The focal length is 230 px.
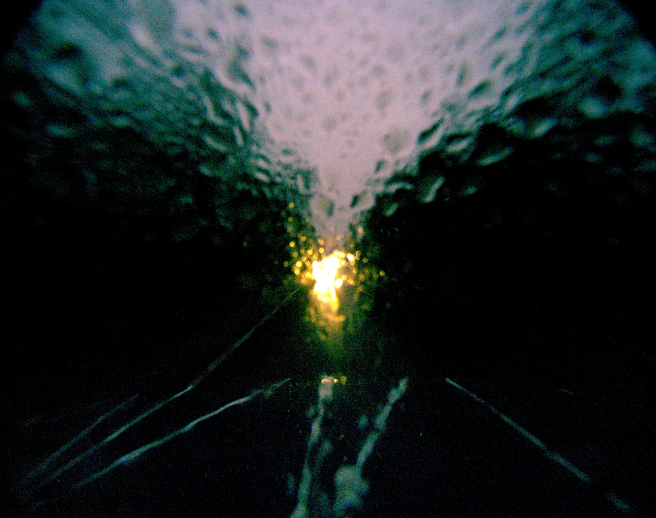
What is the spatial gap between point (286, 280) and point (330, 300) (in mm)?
1985

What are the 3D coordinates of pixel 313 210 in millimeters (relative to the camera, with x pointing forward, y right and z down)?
(37441, -2555, -8383)

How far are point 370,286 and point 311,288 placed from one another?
137 inches

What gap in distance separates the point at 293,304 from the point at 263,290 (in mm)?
1606

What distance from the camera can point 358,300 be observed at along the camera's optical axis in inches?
360

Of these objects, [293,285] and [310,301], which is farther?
[293,285]

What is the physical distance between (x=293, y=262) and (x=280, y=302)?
4691 cm

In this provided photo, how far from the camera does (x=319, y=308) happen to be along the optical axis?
813 cm

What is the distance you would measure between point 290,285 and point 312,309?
8.94 m

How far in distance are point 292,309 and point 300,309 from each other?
0.99 ft

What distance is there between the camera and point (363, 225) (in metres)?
66.3

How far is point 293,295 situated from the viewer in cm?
1119

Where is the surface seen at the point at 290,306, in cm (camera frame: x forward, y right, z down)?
(855, -145, 168)

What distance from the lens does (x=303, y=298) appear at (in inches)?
406

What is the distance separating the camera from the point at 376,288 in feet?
42.6

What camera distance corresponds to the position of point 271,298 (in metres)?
10.9

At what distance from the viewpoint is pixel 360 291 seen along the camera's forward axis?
38.6ft

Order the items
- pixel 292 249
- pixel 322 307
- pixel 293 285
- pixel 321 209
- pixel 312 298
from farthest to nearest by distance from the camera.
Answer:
pixel 292 249, pixel 321 209, pixel 293 285, pixel 312 298, pixel 322 307

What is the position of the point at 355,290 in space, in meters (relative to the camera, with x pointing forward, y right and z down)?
(12.17, 1.38, 1.52)

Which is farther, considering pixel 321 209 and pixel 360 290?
pixel 321 209

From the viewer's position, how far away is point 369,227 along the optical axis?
231 ft

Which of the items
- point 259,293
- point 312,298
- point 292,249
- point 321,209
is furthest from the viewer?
point 292,249

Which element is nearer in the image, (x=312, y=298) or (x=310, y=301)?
(x=310, y=301)
